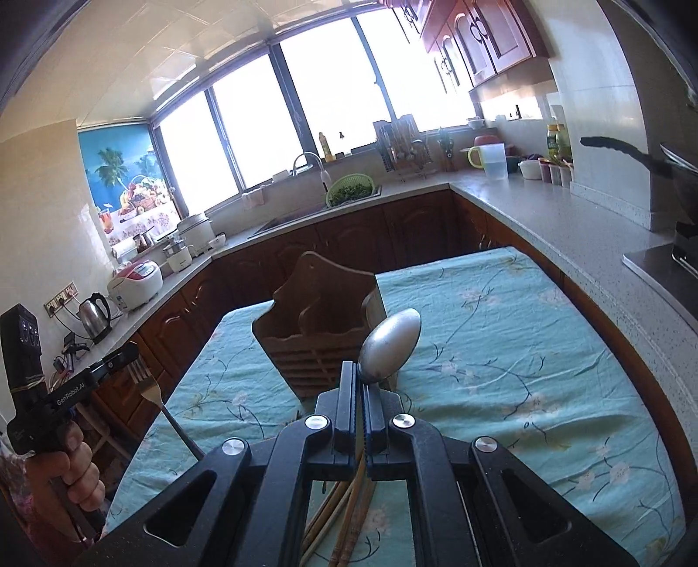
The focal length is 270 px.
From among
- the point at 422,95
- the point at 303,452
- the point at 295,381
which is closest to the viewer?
the point at 303,452

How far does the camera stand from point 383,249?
4.488 ft

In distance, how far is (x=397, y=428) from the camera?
0.248 ft

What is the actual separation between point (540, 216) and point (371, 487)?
0.66 meters

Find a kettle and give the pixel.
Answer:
(94, 317)

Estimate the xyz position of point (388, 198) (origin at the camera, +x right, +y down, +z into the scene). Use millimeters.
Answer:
(162, -486, 1228)

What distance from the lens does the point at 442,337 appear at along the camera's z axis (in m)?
0.38

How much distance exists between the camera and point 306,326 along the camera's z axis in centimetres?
28.6

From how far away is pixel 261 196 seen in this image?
1.78m

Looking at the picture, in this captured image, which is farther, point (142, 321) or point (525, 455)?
point (142, 321)

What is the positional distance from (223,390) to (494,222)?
0.82 metres

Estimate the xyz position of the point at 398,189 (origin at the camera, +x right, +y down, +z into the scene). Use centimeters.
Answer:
(23.0, -57.5, 131.1)

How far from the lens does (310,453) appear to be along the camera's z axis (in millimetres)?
69

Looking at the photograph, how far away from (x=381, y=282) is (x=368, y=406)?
494 mm

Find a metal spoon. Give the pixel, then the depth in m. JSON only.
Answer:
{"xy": [390, 346], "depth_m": 0.107}

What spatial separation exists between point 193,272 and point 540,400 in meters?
1.58

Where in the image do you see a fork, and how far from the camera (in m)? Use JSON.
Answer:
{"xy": [148, 384], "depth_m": 0.196}

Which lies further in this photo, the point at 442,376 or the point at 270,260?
the point at 270,260

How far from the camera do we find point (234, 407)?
1.252 feet

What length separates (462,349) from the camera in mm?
347
